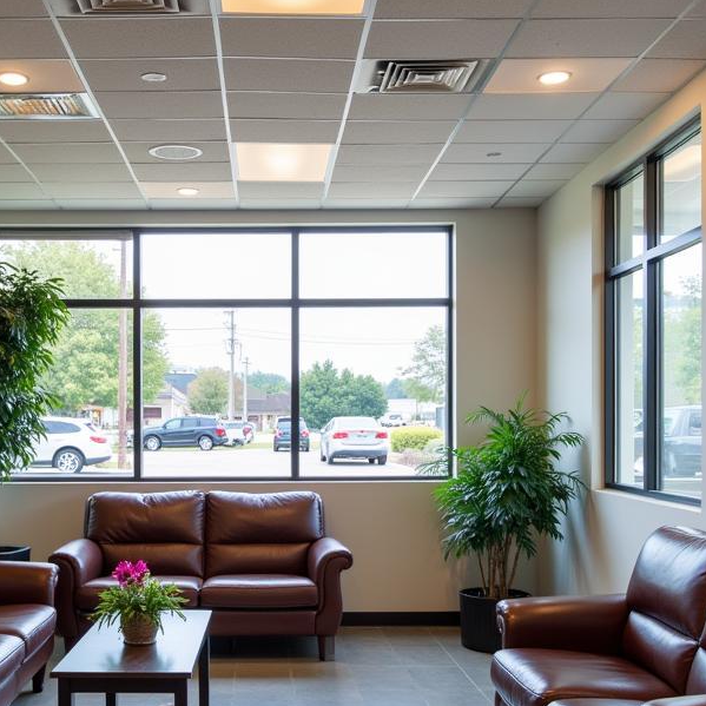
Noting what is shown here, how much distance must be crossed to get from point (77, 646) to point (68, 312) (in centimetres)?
326

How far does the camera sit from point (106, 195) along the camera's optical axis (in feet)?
19.6

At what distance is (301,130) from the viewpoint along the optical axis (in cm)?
482

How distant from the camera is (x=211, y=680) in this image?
16.0 ft

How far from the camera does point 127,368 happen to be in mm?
6539

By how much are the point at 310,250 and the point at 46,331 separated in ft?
7.02

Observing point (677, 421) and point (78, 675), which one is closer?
point (78, 675)

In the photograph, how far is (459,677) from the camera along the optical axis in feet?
16.6

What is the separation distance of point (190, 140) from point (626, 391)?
294cm

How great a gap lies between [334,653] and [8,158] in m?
3.64

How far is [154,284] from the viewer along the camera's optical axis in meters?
6.60

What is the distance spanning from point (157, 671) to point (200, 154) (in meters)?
3.15

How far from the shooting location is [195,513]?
5995mm

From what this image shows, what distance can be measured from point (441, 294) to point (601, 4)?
3421 millimetres

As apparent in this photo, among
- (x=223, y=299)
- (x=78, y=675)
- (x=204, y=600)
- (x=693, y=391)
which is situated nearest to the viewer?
(x=78, y=675)

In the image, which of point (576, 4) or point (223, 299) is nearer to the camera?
point (576, 4)

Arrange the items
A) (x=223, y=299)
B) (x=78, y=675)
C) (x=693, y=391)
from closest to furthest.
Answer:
1. (x=78, y=675)
2. (x=693, y=391)
3. (x=223, y=299)

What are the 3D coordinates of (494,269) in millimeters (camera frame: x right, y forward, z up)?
(1035, 6738, 609)

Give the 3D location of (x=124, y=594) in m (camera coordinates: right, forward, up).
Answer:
(-0.94, 3.46, -0.99)

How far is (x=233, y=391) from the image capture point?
21.8 ft

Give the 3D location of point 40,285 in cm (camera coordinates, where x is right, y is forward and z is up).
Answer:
(-204, 559, 44)

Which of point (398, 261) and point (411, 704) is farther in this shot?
point (398, 261)

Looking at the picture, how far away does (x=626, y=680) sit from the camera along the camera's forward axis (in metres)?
3.38
